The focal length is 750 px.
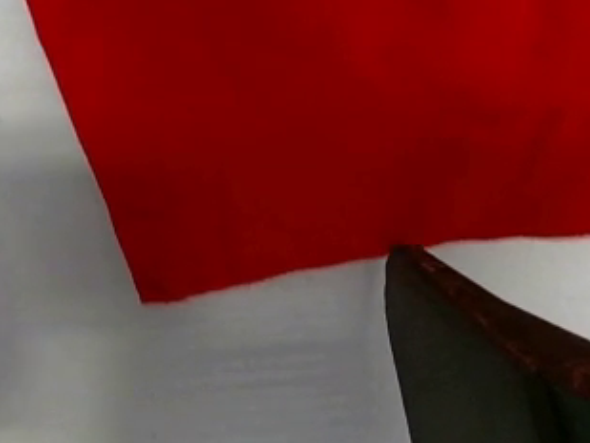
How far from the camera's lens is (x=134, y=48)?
0.14m

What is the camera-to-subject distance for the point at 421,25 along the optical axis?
0.466ft

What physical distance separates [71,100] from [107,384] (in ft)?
0.23

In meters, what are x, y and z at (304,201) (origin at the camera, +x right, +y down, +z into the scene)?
(0.002, -0.004, 0.156)

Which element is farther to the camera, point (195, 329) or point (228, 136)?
point (195, 329)

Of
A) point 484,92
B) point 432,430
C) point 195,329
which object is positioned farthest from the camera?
point 195,329

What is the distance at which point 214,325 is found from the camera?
17.1 cm

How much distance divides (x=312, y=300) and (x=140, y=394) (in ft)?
0.16

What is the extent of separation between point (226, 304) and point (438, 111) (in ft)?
0.20

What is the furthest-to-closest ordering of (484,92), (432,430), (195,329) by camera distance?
(195,329) → (484,92) → (432,430)

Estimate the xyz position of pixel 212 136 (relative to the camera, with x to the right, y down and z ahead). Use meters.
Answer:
(-0.017, -0.017, 0.148)

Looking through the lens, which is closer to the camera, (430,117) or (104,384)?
(430,117)

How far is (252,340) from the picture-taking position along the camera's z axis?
174mm

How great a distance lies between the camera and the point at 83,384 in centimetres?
17.6

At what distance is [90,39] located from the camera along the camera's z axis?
139mm

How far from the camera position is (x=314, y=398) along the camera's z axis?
181mm

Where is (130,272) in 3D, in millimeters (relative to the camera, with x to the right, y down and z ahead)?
(-36, 11, 162)

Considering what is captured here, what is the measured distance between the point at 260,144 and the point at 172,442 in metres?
0.08

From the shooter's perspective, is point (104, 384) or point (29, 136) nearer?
point (29, 136)

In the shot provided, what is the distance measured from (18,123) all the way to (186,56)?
3.9 centimetres

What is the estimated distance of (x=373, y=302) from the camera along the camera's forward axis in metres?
0.17

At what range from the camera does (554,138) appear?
0.15m

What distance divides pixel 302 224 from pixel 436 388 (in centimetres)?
5.0
